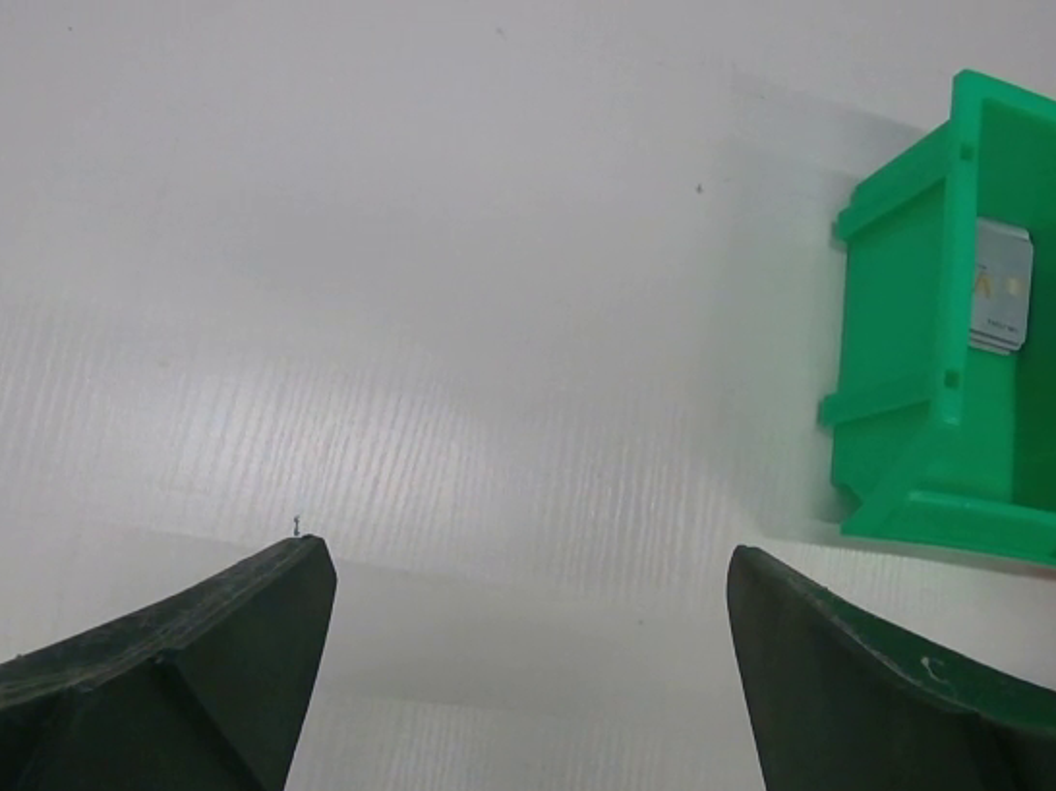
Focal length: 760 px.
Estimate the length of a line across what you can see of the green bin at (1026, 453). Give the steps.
Actual span ≈ 18.5 cm
Edges: (982, 550), (1020, 89)
Apparent span = sqrt((1020 - 982)^2 + (550 - 89)^2) = 463 px
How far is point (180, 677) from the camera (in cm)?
9.0
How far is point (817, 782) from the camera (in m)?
0.097
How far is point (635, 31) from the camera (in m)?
0.345
